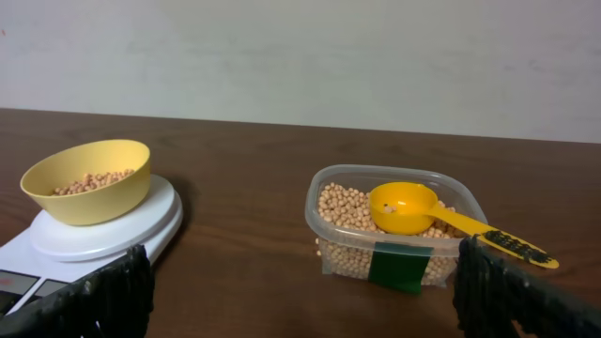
I want to know how far pixel 166,300 is from the camera. (Unit: centimeters) Roughly is fine. 28 centimetres
Checking: how far is pixel 462,95 from my camera right now? (Unit: centimeters) Roughly is fine. 55 centimetres
Compute the norm of the vector from pixel 43,110 to pixel 284,70. (Unit: centimeters) Roughly is fine. 57 centimetres
Can you tell if pixel 205,74 is more than 50 centimetres away from the camera? Write 1 for yes and 0 for no. 1
